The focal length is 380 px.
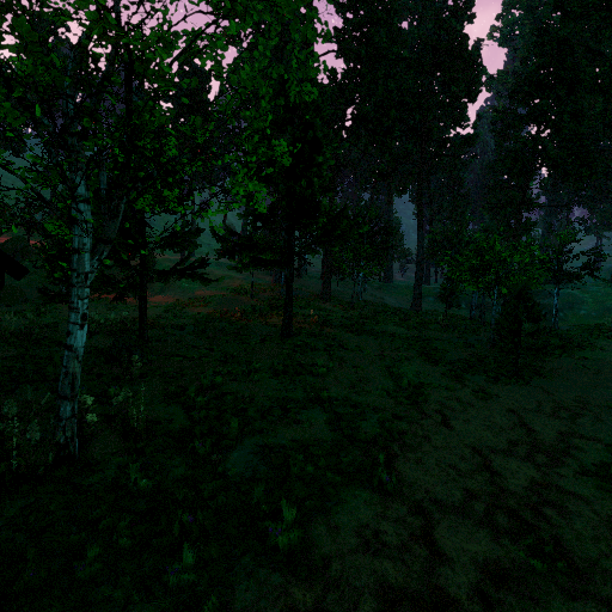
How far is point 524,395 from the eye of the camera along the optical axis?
1252 cm

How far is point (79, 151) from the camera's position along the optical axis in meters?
6.35

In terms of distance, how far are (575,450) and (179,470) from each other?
8.96m

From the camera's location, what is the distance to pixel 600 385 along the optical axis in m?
14.1

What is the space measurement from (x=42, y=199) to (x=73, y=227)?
0.67m

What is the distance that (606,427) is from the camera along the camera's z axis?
10.5 m

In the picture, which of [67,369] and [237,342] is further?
[237,342]

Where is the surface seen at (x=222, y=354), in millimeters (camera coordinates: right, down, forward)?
(-3151, 1786, 14466)

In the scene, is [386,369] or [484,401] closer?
[484,401]

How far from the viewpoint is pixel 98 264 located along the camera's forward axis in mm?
6886

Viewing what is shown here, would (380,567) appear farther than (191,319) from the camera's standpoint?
No

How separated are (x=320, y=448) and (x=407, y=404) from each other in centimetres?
413

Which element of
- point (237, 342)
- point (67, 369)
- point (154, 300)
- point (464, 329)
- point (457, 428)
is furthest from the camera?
point (154, 300)

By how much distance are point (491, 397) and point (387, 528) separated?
7.41 m

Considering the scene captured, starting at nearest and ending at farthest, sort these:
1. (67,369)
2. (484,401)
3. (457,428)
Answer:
(67,369)
(457,428)
(484,401)

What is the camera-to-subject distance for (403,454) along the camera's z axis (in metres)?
8.70

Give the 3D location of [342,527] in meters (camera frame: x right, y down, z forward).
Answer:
(0.55, 3.42, 6.21)

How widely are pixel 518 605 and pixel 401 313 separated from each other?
2657 cm

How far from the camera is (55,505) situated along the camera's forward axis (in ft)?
19.5

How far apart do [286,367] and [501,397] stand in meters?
6.91

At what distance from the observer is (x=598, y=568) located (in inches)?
246

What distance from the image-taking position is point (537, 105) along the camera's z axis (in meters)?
28.3

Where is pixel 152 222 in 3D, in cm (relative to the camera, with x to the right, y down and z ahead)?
(-3101, -1686, 7503)
